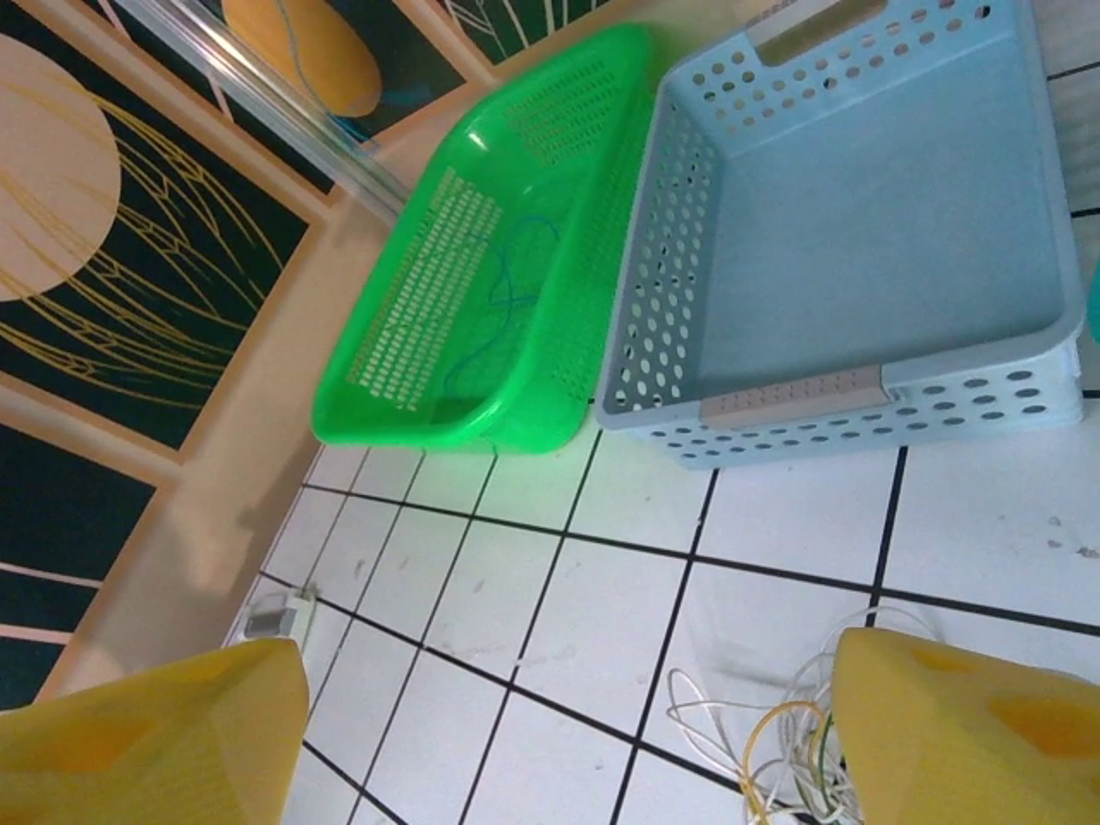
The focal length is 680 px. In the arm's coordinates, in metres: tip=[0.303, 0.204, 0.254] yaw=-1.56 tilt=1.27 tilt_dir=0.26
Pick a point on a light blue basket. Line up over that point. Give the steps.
Light blue basket: at (849, 275)
Where the gripper would land: below the picture
Error right in the picture ≈ 0.040 m
Error up in the picture ≈ 0.284 m
Picture right, in the arm's axes = (cos(yaw), sin(yaw)) = (cos(-1.56), sin(-1.56)) = (0.011, -1.000)
Picture up, in the arm's axes = (-sin(yaw), cos(yaw)) = (1.000, 0.011)
Move = error right × picture right + error up × picture up = 0.040 × (0.011, -1.000) + 0.284 × (1.000, 0.011) = (0.284, -0.037) m
New position = tip + move = (0.303, 0.204) + (0.284, -0.037) = (0.587, 0.167) m
Length of the move = √(0.284² + (-0.037)²) = 0.286 m
Already lined up (within 0.02 m)? 0.286 ≥ 0.02, so no
